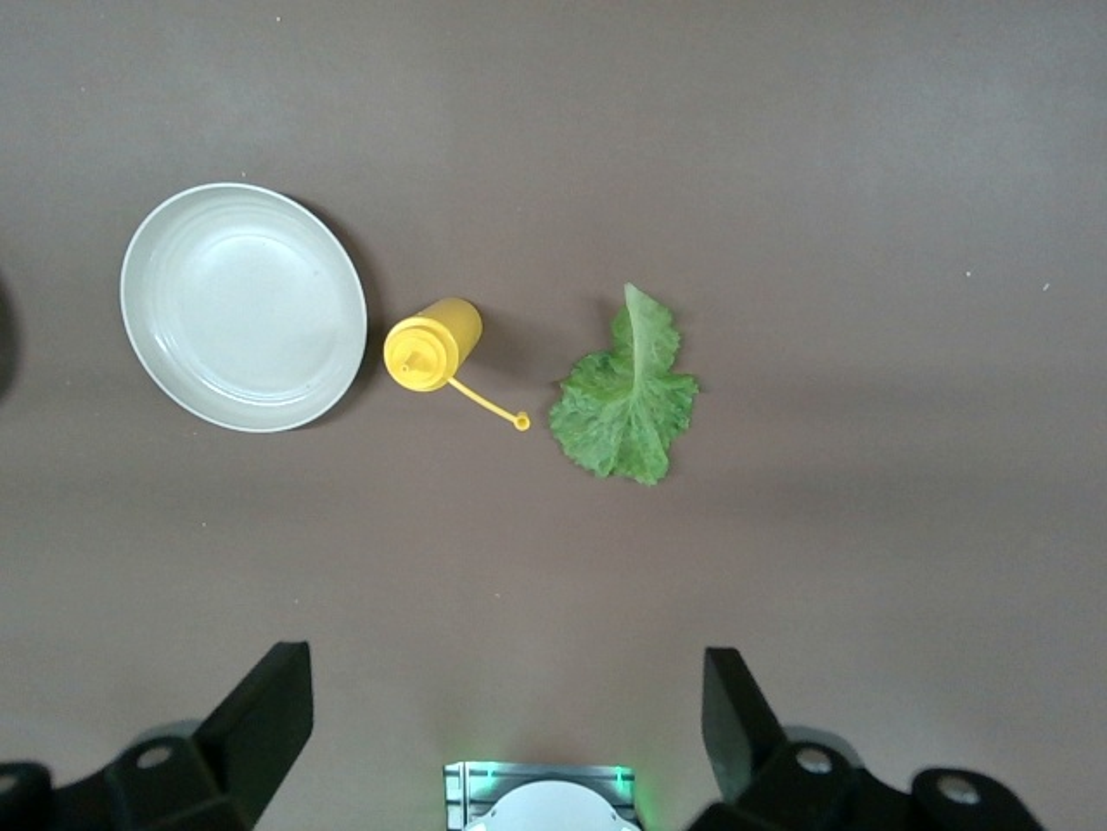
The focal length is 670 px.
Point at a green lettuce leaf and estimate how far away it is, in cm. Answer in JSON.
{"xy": [620, 411], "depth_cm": 55.4}
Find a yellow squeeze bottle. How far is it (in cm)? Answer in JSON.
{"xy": [428, 345], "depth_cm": 40.8}
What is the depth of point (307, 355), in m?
0.559
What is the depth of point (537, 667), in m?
0.650
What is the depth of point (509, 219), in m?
0.530
